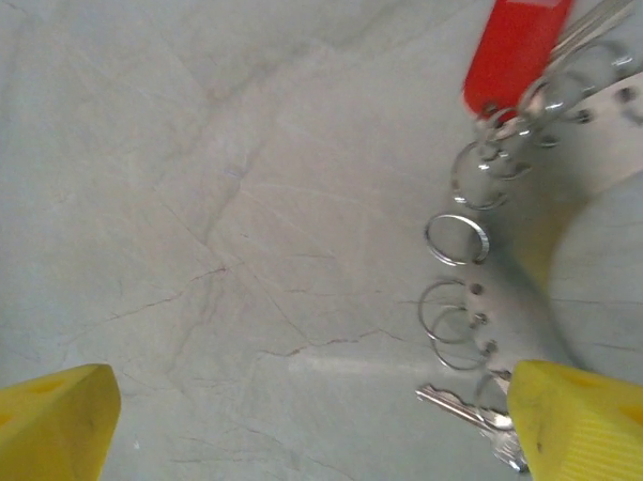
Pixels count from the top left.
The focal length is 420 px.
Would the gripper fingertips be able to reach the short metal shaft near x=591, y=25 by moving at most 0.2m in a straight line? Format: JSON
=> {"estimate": true}
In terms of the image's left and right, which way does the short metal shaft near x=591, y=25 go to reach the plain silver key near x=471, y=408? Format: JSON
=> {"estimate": "left"}
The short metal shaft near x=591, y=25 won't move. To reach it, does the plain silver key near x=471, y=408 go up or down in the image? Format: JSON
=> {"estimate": "up"}
